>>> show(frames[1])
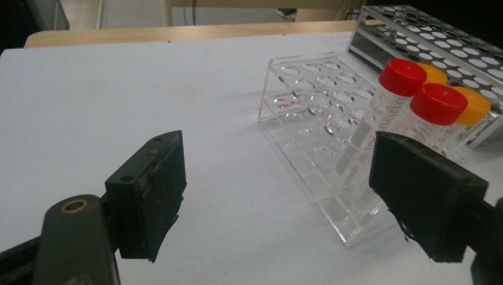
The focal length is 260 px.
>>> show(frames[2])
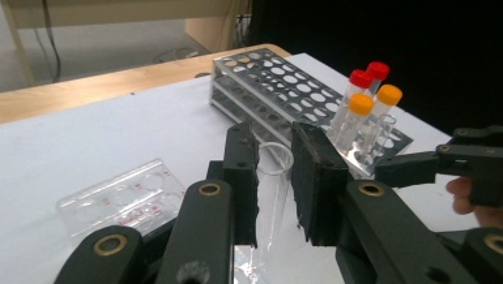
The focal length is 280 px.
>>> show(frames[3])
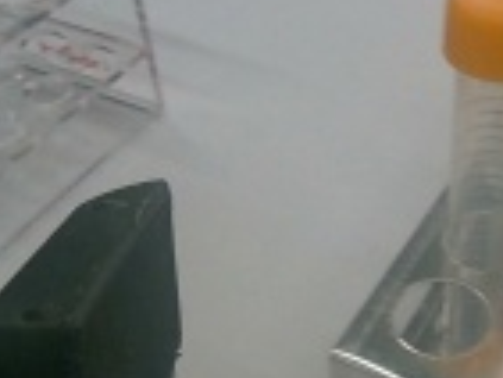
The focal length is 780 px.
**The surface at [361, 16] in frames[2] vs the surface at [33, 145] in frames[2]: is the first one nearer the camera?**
no

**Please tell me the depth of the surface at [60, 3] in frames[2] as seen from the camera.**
I'd estimate 1.22 m.

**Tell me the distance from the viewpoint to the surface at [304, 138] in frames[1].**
Roughly 0.27 m.

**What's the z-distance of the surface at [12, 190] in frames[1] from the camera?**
Its depth is about 0.19 m.

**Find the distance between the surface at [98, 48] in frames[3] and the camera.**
It's about 0.30 m away.

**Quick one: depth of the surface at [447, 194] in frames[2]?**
Roughly 0.37 m.

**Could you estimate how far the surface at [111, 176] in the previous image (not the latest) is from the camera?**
Somewhere near 0.29 m.

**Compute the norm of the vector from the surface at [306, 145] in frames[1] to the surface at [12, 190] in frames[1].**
My estimate is 0.25 m.

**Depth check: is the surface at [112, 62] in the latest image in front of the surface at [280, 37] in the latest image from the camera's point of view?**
yes

